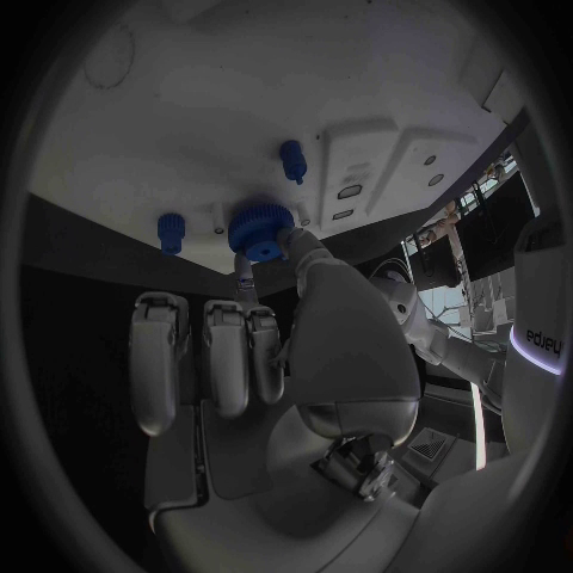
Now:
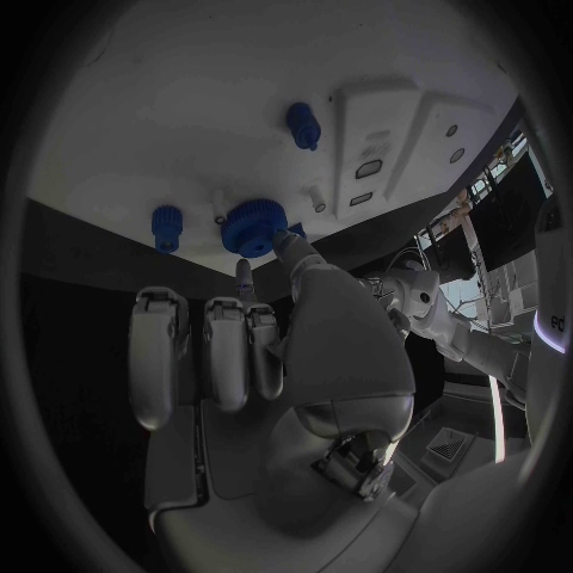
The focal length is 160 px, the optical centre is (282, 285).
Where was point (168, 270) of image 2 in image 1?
[165, 266]
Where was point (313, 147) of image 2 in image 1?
[299, 180]
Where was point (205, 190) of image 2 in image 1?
[207, 203]
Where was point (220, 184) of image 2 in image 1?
[220, 199]
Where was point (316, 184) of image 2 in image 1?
[303, 201]
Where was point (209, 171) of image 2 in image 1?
[212, 188]
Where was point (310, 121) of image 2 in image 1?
[299, 158]
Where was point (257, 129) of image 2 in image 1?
[255, 159]
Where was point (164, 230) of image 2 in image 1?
[169, 236]
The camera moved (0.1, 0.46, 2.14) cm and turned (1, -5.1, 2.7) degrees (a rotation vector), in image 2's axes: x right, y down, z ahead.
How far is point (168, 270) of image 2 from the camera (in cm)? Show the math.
In image 1: (165, 266)
Lens distortion: too large to triangulate
Depth by eye ≈ 15.9 cm
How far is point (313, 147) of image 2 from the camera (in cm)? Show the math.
In image 1: (299, 180)
Lens distortion: too large to triangulate
Depth by eye ≈ 6.4 cm
